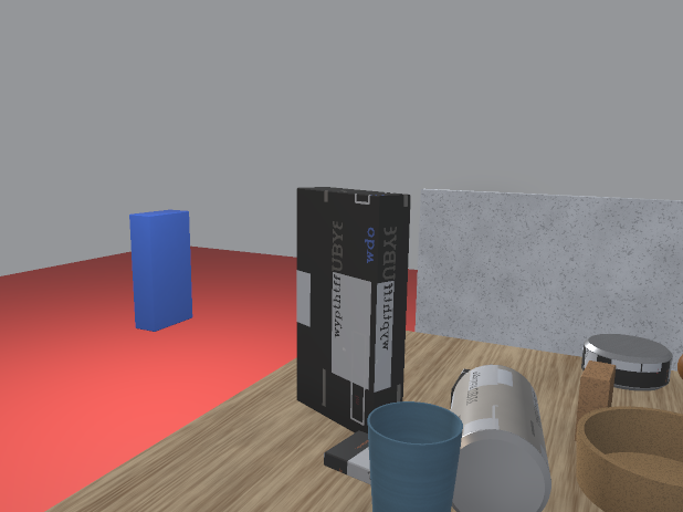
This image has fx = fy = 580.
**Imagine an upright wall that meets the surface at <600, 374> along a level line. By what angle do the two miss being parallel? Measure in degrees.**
89 degrees.

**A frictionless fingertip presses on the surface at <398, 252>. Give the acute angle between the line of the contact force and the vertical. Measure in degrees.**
90 degrees.

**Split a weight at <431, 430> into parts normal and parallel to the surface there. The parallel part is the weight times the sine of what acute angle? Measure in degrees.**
86 degrees.

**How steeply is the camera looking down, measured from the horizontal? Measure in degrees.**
10 degrees.

